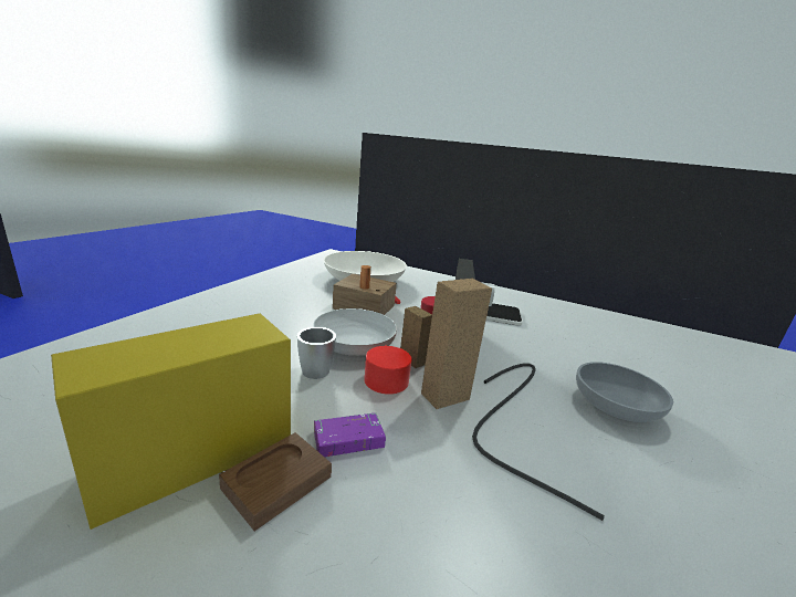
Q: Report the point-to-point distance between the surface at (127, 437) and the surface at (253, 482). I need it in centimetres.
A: 9.9 cm
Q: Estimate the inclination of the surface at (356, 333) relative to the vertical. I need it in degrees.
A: 89°
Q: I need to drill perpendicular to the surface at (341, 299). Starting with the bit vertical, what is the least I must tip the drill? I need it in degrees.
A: 90°
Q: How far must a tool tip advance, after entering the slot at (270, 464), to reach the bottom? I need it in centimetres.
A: 0.4 cm
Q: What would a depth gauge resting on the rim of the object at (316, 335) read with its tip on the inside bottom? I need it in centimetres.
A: 4.6 cm
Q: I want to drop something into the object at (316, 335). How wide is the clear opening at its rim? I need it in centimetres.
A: 4.1 cm
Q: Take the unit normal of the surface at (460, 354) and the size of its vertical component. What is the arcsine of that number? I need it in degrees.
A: 0°
